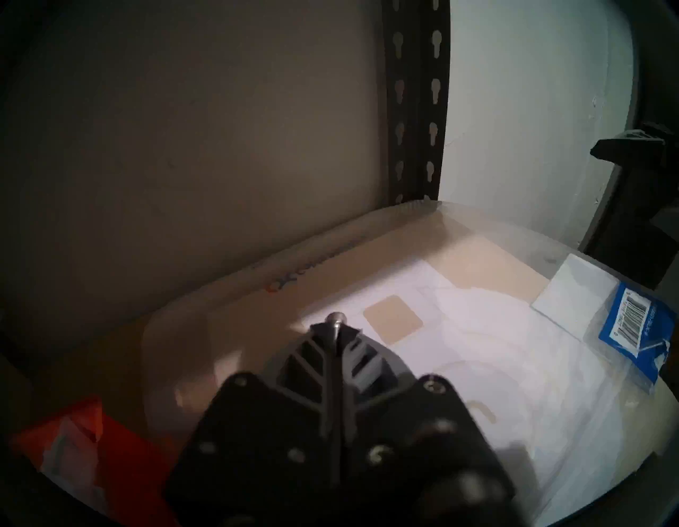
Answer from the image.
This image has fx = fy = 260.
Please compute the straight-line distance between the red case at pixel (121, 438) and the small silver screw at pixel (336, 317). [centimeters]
11.0
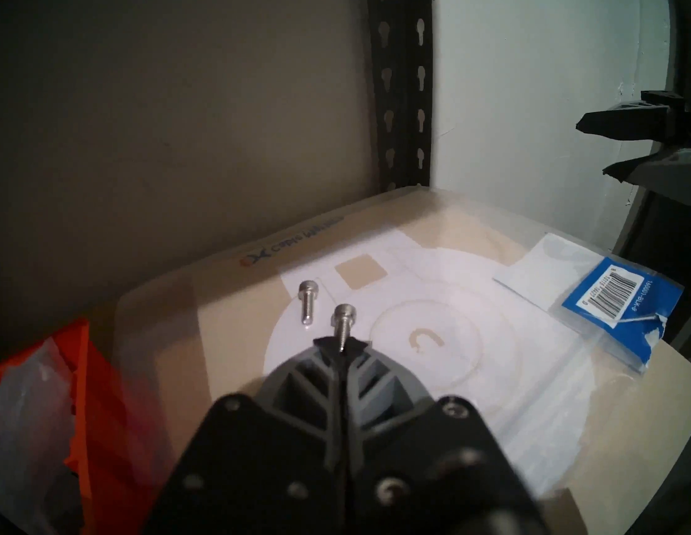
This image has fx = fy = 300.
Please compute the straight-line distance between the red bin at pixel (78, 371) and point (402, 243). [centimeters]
17.0
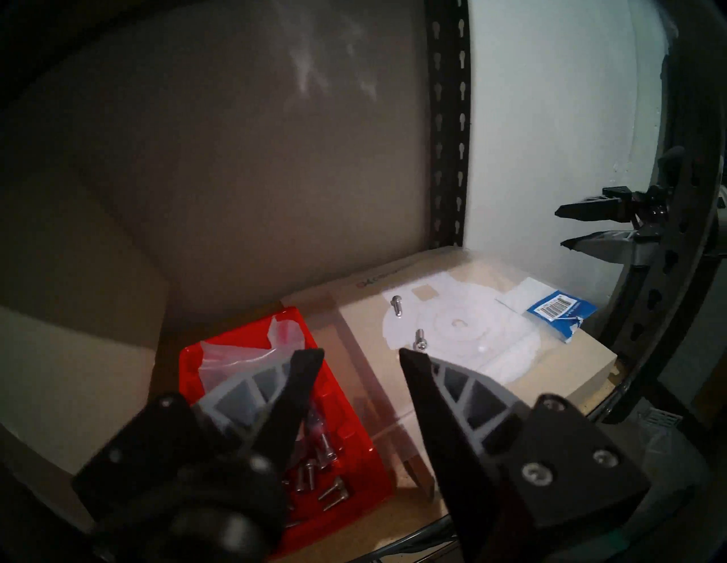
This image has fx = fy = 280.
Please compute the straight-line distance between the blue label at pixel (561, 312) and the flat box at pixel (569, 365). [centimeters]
5.6
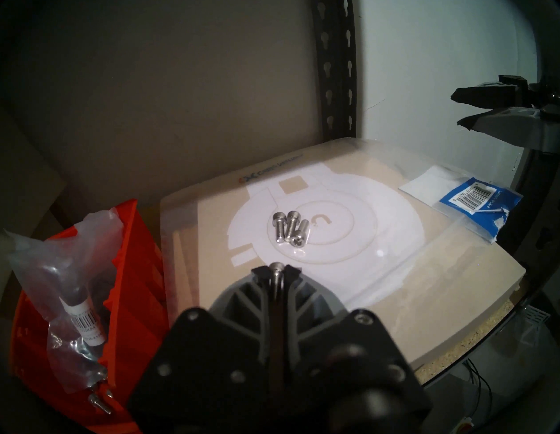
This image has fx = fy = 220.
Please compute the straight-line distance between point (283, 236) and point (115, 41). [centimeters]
28.6
